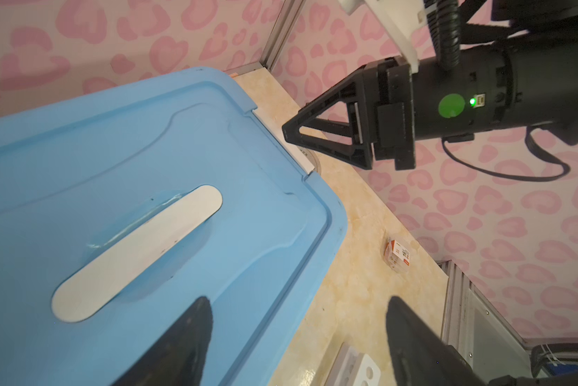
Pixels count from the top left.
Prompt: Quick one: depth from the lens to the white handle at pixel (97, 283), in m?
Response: 0.141 m

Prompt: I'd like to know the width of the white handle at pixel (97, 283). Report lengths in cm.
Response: 2.4 cm

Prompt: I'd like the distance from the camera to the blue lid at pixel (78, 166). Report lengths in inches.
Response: 6.5 in

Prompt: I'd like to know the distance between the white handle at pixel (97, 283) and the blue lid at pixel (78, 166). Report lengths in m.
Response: 0.078 m

